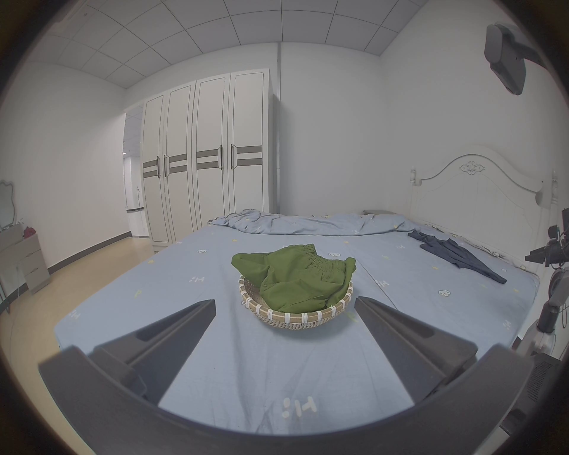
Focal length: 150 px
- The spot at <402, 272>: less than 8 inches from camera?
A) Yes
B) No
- B) No
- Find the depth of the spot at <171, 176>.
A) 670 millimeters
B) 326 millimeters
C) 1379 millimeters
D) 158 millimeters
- C) 1379 millimeters
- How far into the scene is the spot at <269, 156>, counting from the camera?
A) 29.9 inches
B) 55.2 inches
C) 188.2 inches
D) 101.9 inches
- B) 55.2 inches
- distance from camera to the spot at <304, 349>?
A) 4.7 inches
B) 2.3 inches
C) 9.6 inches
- C) 9.6 inches
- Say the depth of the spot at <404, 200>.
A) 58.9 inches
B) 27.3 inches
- A) 58.9 inches
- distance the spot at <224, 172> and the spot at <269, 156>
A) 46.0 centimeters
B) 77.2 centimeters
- A) 46.0 centimeters
